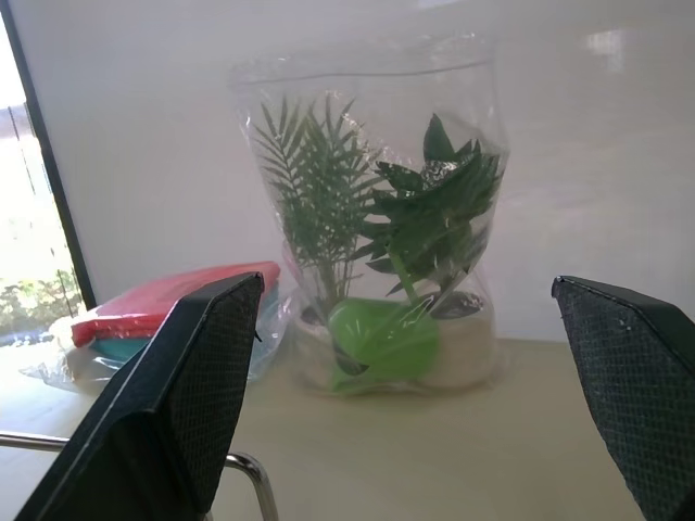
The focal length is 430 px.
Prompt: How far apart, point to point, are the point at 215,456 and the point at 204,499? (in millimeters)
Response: 6 mm

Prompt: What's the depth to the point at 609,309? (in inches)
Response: 3.1 in

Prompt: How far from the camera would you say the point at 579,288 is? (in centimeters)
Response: 8.9 cm

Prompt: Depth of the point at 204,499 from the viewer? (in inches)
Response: 2.7 in

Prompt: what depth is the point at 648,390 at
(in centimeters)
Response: 6.8 cm

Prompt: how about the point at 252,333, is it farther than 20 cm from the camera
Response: no

